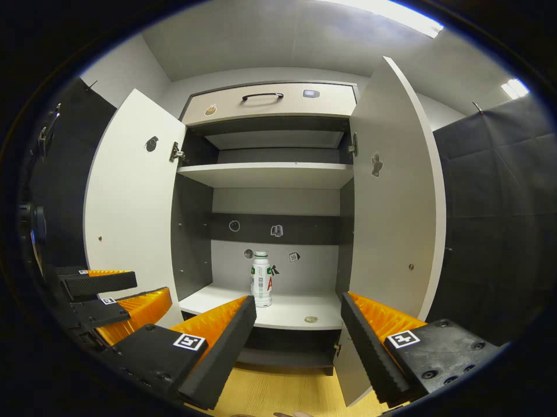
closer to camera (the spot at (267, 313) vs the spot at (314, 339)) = spot at (267, 313)
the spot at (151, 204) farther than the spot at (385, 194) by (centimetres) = 12.3
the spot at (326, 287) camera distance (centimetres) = 61.0
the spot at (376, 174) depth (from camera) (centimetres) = 26.6
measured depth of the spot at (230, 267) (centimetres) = 65.3
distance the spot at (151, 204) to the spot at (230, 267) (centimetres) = 41.0
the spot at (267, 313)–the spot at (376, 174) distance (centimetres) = 48.3
